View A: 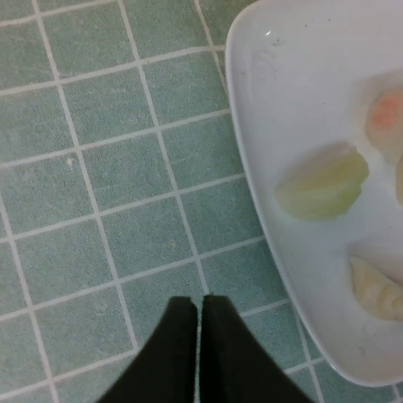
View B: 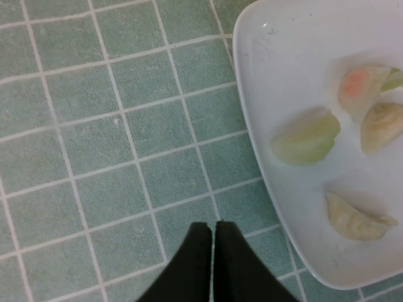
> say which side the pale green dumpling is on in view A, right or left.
right
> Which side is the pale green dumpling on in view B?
right
